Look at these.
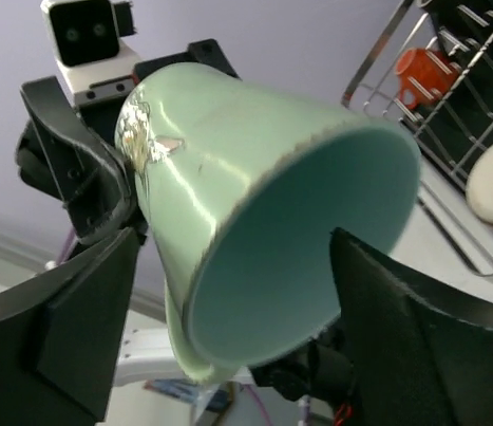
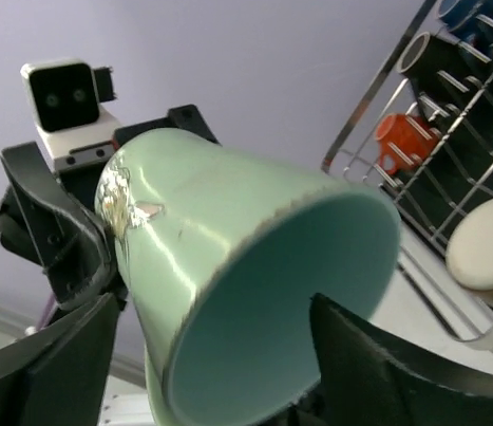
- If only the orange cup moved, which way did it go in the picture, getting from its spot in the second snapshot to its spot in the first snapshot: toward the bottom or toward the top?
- Toward the top.
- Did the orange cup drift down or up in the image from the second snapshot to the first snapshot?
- Up.
